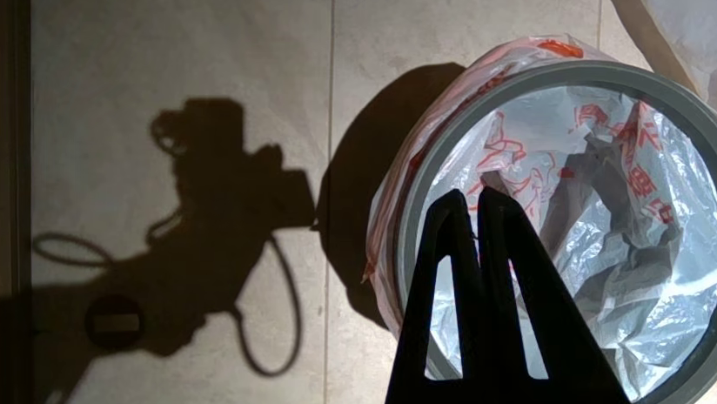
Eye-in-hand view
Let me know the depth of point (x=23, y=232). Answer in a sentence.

In camera coordinates, point (x=23, y=232) has a depth of 613 mm.

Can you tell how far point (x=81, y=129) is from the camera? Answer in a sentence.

The depth of point (x=81, y=129) is 623 mm.

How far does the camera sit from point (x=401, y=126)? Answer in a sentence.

The camera is separated from point (x=401, y=126) by 636 mm.

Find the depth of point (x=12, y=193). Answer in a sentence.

Point (x=12, y=193) has a depth from the camera of 600 mm.

